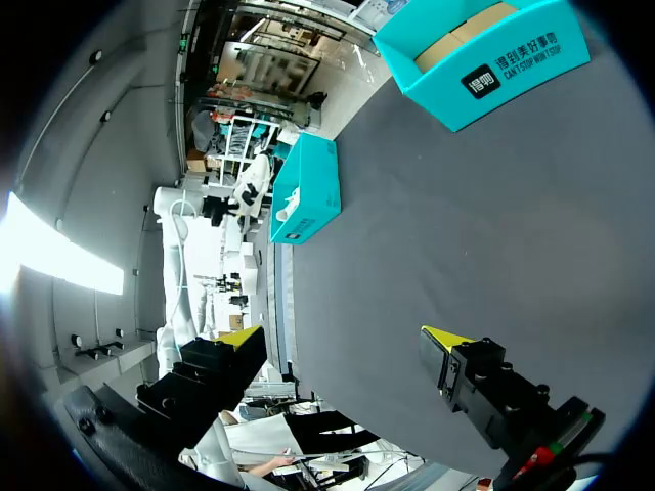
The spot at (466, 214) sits 30.7 cm from the camera.
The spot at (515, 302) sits 22.4 cm from the camera.
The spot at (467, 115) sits 26.8 cm from the camera.
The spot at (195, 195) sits 62.7 cm from the camera.
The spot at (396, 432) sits 36.6 cm from the camera.
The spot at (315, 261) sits 79.6 cm from the camera.
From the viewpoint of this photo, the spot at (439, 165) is 35.3 cm away.
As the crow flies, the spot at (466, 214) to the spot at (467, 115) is 17.8 cm.
